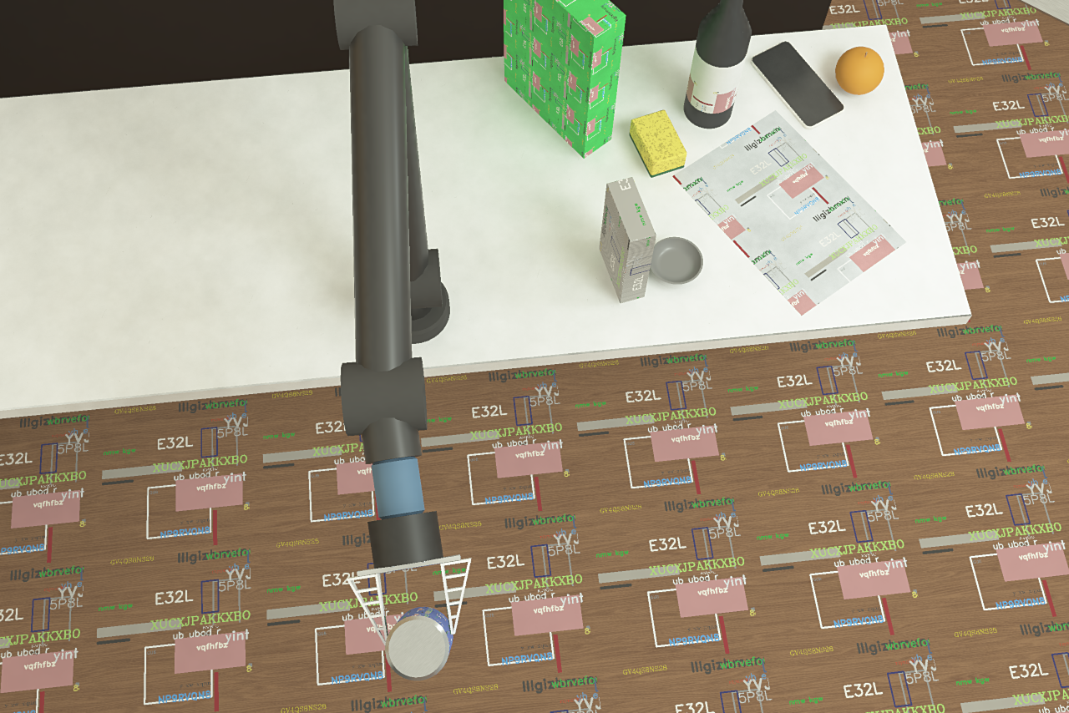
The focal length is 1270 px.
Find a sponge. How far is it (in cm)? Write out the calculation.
Location: (657, 144)
Endpoints: (644, 115), (671, 170)
Apparent size = sqrt((671 - 644)^2 + (170 - 115)^2) = 61 px
Actual size: about 9.6 cm
Distance = focal length * actual size / apparent size = 1270 * 9.6 / 61 = 199.9 cm
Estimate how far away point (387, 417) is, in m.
1.36
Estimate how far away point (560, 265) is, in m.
1.88
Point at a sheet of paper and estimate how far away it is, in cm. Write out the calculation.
Location: (789, 211)
Endpoints: (726, 142), (853, 278)
Apparent size = sqrt((853 - 726)^2 + (278 - 142)^2) = 186 px
Actual size: about 29.2 cm
Distance = focal length * actual size / apparent size = 1270 * 29.2 / 186 = 199.4 cm
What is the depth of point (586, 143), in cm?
192.2
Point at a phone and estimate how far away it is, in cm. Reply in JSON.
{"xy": [797, 85], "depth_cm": 201.2}
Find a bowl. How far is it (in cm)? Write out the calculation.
Location: (676, 260)
Endpoints: (673, 283), (681, 238)
Apparent size = sqrt((681 - 673)^2 + (283 - 238)^2) = 46 px
Actual size: about 7.1 cm
Distance = focal length * actual size / apparent size = 1270 * 7.1 / 46 = 196.0 cm
